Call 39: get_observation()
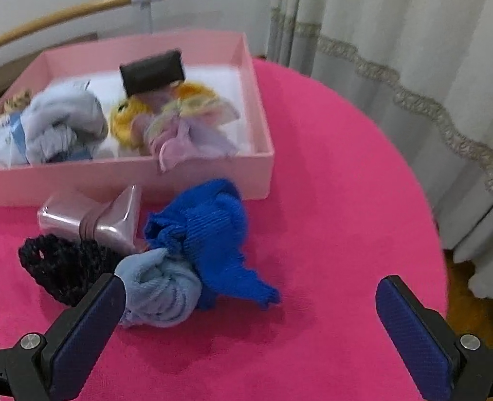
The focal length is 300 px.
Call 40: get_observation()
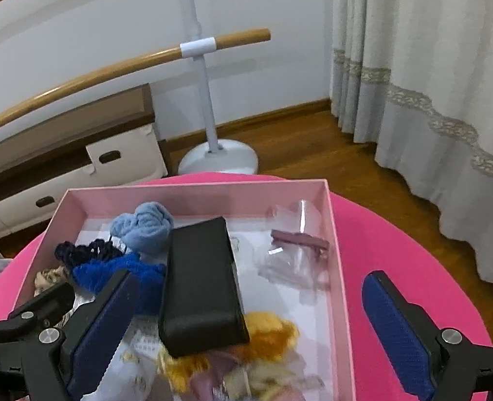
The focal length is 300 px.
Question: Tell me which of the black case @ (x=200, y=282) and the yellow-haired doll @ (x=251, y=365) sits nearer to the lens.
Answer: The yellow-haired doll is closest.

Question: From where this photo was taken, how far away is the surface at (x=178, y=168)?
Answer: The camera is 57.6 inches from the surface at (x=178, y=168).

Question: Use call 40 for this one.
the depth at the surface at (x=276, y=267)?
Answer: About 10.5 inches.

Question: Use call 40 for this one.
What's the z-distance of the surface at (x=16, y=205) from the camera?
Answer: 43.1 inches or so.

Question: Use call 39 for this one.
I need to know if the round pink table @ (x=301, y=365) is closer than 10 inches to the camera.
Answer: yes

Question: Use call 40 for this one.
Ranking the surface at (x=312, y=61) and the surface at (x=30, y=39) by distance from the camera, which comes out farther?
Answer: The surface at (x=312, y=61) is deeper.

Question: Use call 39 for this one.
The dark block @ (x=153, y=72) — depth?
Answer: I'd say 8.9 inches.

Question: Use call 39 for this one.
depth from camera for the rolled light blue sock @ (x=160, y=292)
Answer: 5.7 inches from the camera.

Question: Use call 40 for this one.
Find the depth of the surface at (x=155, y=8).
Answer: Roughly 44.2 inches.

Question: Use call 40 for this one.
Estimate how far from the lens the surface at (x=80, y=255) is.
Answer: It's 10.1 inches away.

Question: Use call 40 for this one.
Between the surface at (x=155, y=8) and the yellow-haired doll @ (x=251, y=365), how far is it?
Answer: ~55.9 inches

